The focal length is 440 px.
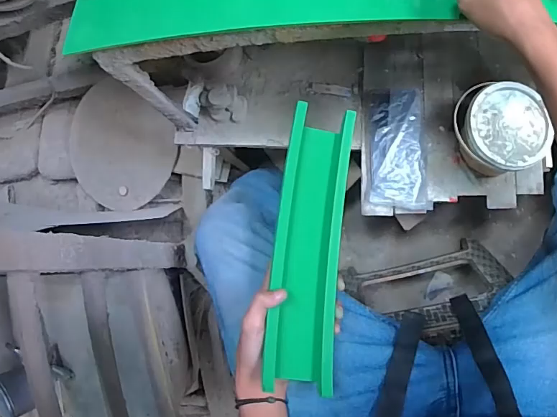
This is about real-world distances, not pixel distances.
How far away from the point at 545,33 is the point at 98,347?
62.8 centimetres

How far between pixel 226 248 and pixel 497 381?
331mm

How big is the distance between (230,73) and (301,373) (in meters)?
0.529

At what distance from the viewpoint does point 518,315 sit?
0.437 m

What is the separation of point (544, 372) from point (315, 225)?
0.962ft

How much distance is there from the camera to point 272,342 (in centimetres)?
40.8

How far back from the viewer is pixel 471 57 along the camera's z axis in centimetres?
68.1

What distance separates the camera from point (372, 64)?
0.708m

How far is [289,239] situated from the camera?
461mm

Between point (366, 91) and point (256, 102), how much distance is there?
189 mm

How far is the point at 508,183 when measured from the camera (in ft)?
2.108

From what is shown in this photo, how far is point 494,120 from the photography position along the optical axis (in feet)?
1.785

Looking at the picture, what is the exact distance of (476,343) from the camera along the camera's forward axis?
0.435 m

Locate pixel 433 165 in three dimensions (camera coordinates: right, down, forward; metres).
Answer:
(0.244, -0.067, 0.664)

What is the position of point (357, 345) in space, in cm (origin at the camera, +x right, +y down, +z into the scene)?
(7.9, 14.9, 46.0)

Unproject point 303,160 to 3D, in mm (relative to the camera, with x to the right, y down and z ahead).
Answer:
(27, -51, 472)

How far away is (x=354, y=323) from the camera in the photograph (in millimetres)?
471
